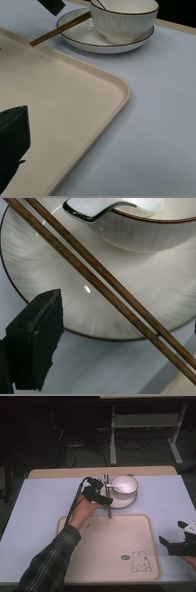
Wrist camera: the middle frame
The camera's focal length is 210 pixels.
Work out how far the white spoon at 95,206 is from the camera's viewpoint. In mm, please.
97 mm.
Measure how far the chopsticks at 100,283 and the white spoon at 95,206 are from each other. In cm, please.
8.1 cm.
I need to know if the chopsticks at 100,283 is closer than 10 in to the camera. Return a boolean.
True
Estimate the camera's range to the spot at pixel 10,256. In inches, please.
6.2 in.
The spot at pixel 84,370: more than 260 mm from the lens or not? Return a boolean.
False
